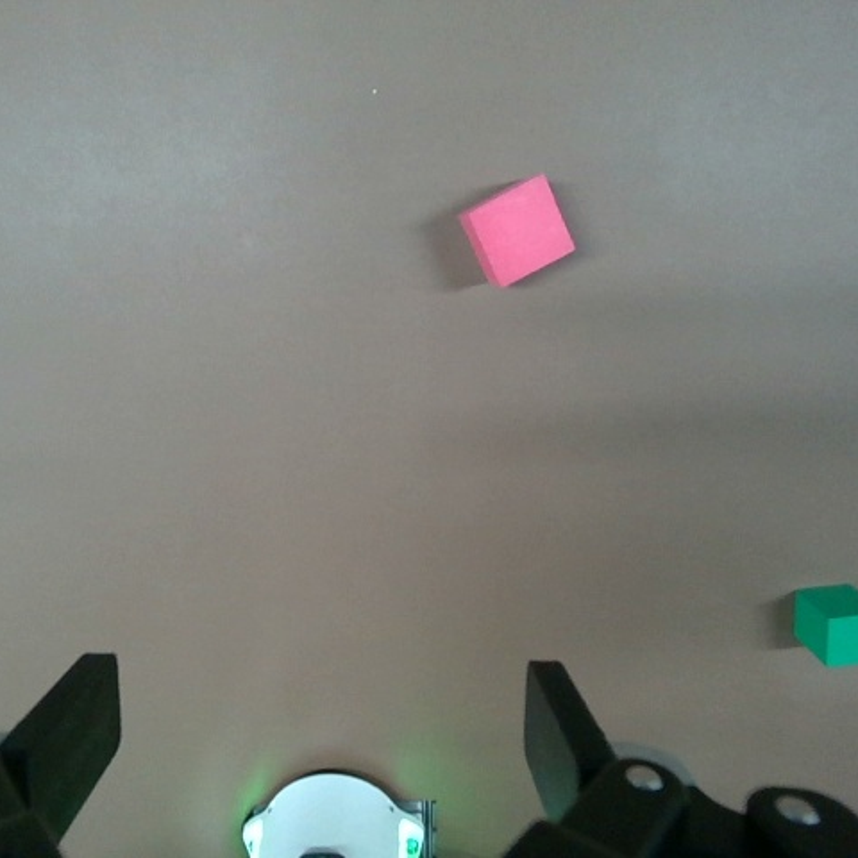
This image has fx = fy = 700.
Question: How far must the jaws travel forward to reach the level of the red cube @ (519, 229)? (in centimetres)
Answer: 34.7 cm

Question: Is the red cube @ (519, 229) on the gripper's right or left side?
Answer: right

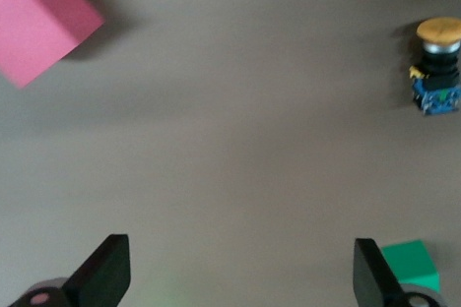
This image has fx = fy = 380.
Question: How far must the jaws travel forward to reach the level of the button? (in centimetres)
Answer: 16.4 cm

Question: Is the button on the gripper's right or left side?
Answer: right

